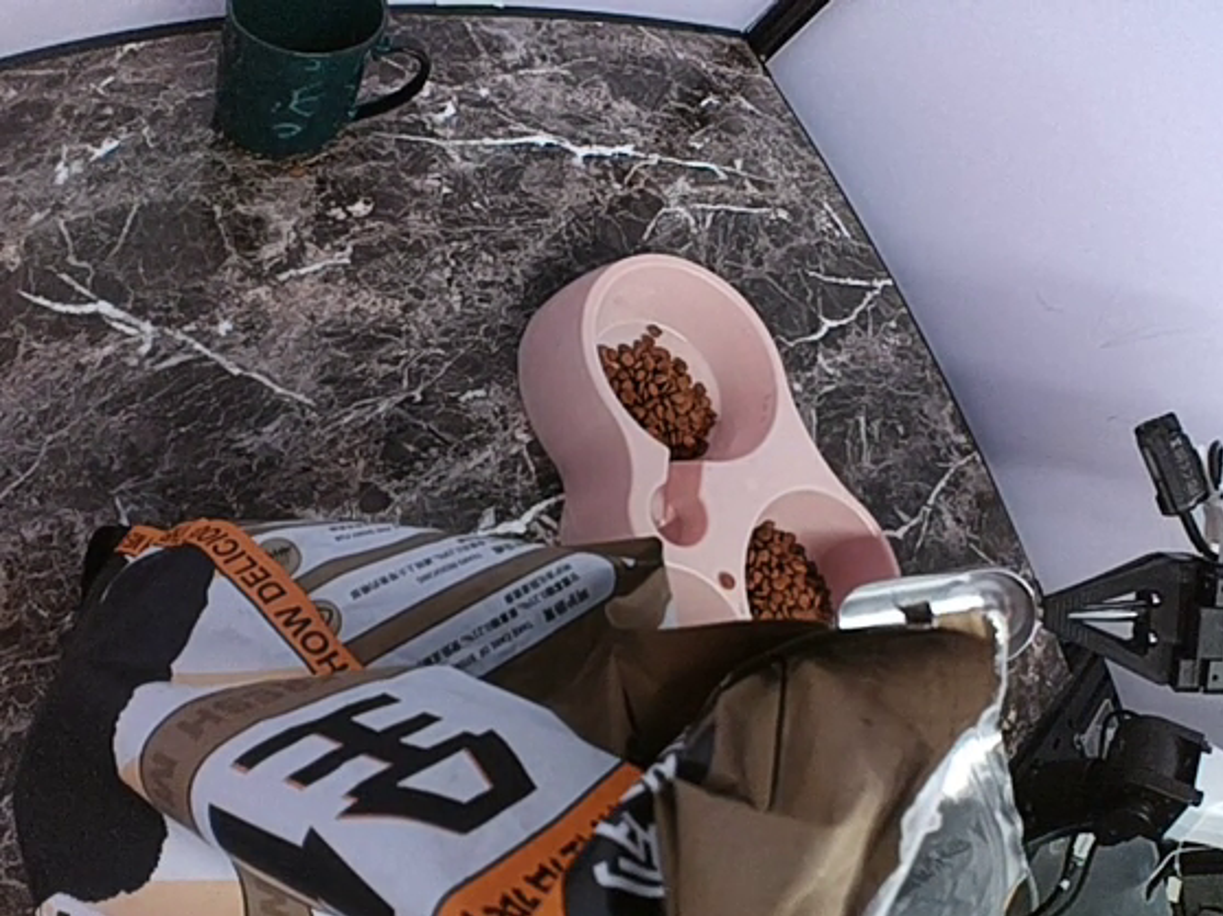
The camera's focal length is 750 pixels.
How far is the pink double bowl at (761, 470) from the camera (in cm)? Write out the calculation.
Physical size: about 17.9 cm
Opposite edges: (578, 282), (744, 576)
Apparent size = sqrt((744 - 578)^2 + (576 - 282)^2) = 338 px
Distance = focal length * physical size / apparent size = 750 * 17.9 / 338 = 39.7 cm
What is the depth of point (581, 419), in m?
0.378
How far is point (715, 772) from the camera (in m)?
0.077
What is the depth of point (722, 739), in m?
0.080
